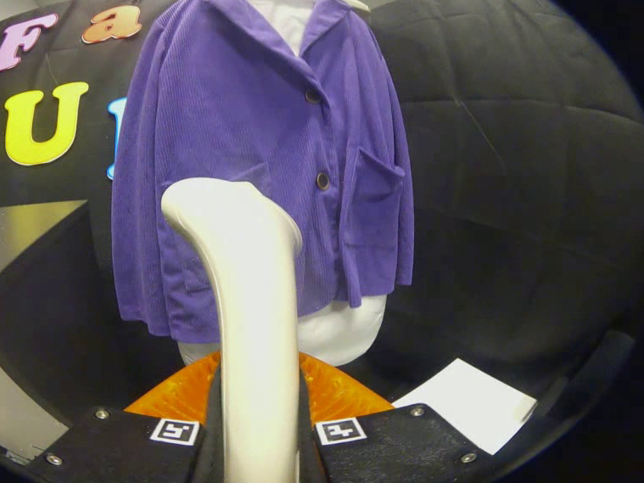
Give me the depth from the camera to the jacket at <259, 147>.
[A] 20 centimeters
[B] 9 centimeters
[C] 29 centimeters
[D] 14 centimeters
C
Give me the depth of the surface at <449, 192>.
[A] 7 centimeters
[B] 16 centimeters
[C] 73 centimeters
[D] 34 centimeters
C
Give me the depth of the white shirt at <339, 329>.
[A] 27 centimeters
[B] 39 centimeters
B
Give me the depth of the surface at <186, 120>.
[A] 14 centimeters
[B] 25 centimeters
B
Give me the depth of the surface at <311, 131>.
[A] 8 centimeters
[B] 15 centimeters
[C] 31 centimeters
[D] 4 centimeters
C
